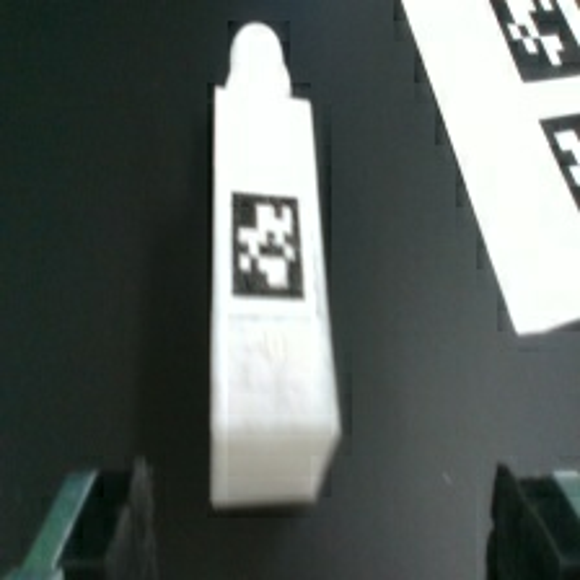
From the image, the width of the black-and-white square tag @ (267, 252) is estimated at 1.8 cm.
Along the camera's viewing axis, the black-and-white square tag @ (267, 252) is 11.1 cm out.
